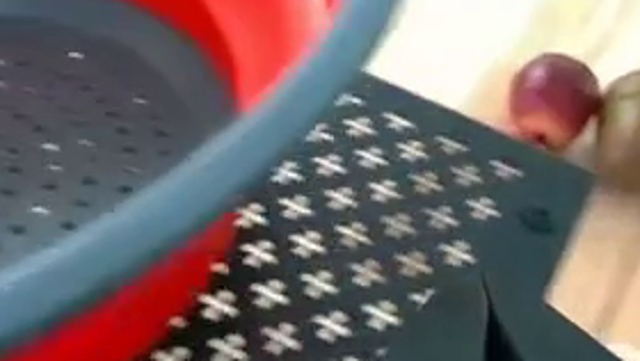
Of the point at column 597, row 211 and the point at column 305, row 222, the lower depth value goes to the point at column 305, row 222.
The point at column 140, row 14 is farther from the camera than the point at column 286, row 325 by 3.0 cm.
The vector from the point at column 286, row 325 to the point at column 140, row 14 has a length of 8.8 cm.
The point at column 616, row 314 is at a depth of 32.5 cm.
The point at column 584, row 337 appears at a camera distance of 7.9 cm.
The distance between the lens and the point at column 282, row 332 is 16.3 cm.
